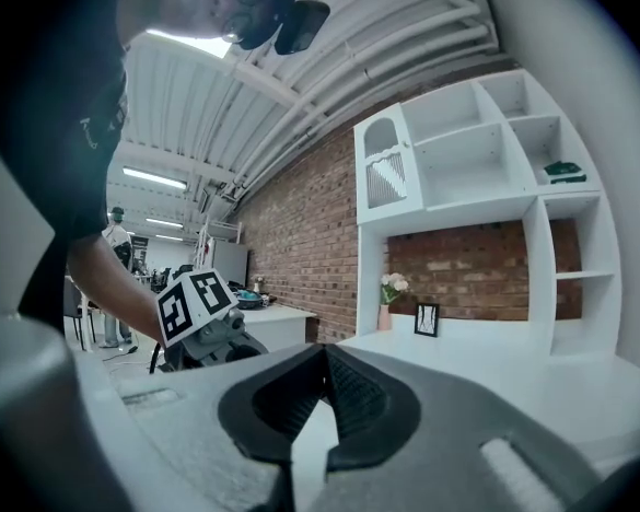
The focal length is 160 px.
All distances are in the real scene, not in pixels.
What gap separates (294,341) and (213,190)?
3.582m

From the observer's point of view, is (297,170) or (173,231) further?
(173,231)

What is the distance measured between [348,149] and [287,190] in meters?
0.977

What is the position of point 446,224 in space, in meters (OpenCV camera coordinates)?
(0.601, -0.150, 0.661)

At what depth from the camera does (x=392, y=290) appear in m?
0.790

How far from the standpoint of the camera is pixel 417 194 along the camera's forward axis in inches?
22.51

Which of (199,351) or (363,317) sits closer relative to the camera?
(199,351)

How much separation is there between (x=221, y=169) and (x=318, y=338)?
3.314 meters

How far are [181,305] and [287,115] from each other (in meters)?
1.943

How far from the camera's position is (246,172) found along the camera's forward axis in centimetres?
238.4

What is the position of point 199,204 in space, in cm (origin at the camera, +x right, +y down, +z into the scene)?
(-306.0, -132.4, 360.0)

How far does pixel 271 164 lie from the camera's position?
6.903ft

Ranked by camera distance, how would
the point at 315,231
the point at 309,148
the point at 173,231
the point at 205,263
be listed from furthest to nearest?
the point at 173,231 > the point at 205,263 > the point at 309,148 > the point at 315,231

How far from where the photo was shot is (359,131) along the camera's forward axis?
0.843 metres

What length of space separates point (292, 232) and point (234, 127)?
5.970ft

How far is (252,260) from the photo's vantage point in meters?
2.513

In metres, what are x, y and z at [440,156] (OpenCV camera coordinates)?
(0.590, -0.493, 0.634)

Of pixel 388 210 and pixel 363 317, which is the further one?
pixel 363 317

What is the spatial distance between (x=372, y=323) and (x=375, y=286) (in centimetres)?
19.7

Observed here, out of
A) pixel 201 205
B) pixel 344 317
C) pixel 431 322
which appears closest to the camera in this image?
pixel 431 322

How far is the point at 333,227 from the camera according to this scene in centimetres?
137.7

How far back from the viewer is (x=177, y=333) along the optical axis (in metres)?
0.132

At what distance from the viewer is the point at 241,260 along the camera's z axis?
245.7 centimetres
